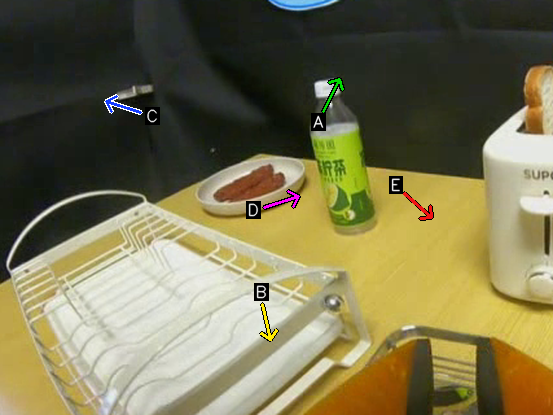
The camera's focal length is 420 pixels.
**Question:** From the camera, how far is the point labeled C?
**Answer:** 106.6 cm

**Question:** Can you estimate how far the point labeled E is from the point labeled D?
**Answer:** 24.0 cm

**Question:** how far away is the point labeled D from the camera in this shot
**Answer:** 68.6 cm

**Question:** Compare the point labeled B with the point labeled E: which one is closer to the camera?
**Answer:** the point labeled B

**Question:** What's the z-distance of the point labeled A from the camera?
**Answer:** 72.4 cm

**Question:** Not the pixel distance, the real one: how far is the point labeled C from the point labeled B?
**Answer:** 100.5 cm

